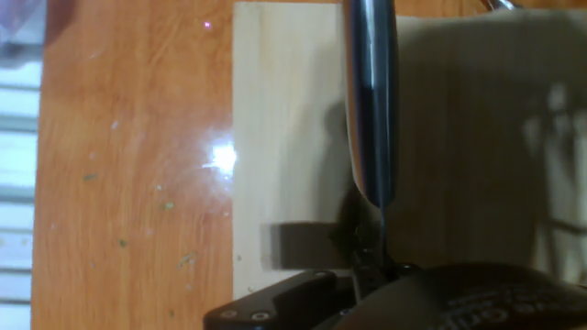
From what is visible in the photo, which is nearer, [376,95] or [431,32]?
[376,95]

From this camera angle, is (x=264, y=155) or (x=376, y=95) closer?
(x=376, y=95)

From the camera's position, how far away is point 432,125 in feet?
0.844

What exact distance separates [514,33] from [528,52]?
1.5 cm

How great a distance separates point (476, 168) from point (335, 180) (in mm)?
88

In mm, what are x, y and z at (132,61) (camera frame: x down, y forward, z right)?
(-67, 267, -107)

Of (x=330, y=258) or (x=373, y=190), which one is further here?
(x=330, y=258)

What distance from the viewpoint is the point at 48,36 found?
26.5cm

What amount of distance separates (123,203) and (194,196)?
46 mm

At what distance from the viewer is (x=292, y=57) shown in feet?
0.834

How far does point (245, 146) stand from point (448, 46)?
0.140 m

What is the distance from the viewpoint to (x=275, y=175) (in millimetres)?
256

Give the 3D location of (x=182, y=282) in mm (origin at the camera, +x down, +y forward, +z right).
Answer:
(76, 271, -76)

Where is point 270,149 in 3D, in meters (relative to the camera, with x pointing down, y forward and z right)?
(-0.010, 0.256, -0.018)

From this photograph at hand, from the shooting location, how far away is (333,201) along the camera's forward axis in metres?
0.256

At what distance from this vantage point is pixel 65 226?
0.268 m

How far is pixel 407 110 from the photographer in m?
0.256

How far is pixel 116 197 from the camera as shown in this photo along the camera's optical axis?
26.8 cm

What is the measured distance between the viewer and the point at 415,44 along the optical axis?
25.5 cm

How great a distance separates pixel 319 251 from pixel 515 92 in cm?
15.6

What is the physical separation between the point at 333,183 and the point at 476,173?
8.9 centimetres
